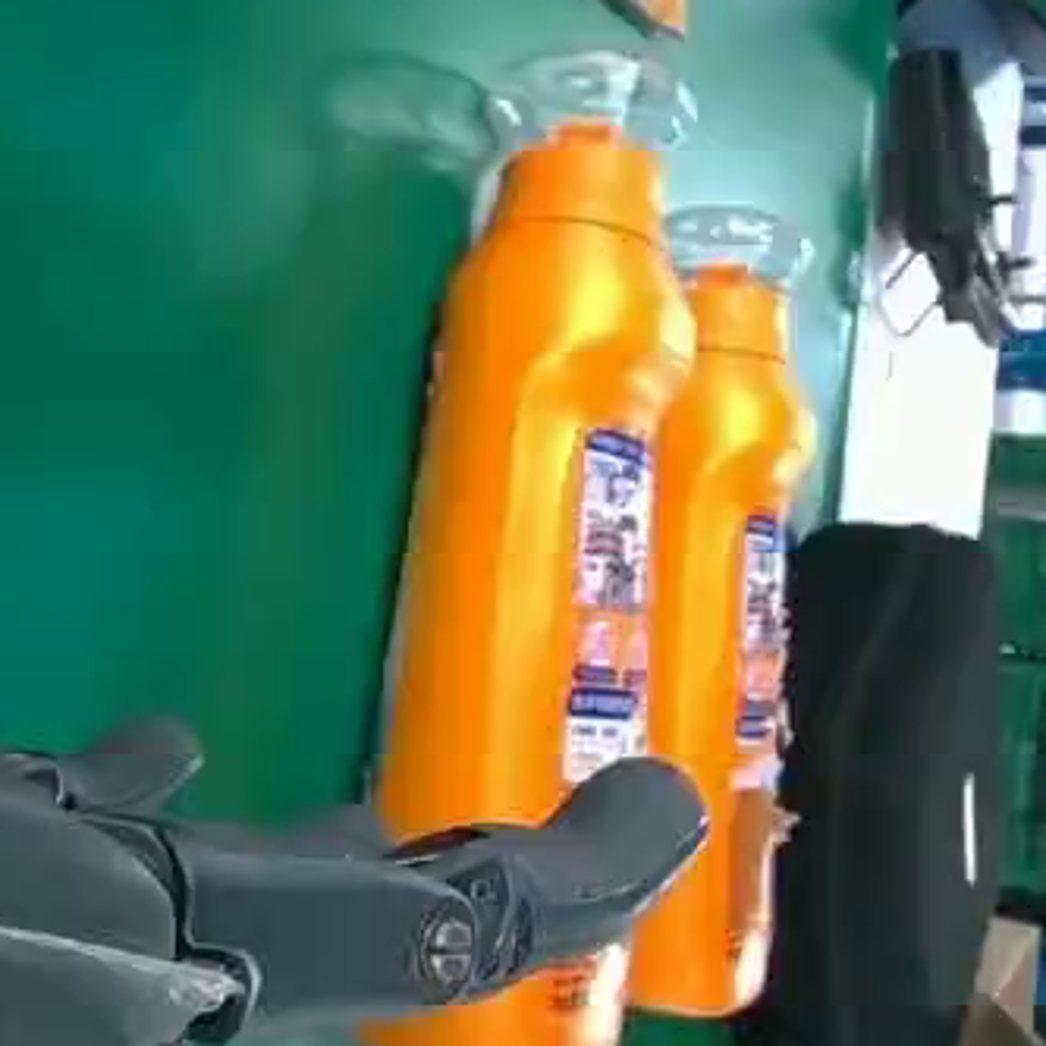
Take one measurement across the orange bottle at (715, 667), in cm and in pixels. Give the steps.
Real size ≈ 25.8 cm
Endpoints: (683, 1012), (752, 271)
Size in pixels = √((752 − 683)² + (1012 − 271)²) = 744 px
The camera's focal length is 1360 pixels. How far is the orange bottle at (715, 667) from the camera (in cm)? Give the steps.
Depth = focal length × real size / size in pixels = 1360 × 25.8 / 744 = 47.2 cm
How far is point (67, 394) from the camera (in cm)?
28.5
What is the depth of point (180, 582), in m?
0.32
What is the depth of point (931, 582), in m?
0.66
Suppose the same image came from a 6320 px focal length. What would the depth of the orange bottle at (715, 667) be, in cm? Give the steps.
Depth = focal length × real size / size in pixels = 6320 × 25.8 / 744 = 219.2 cm
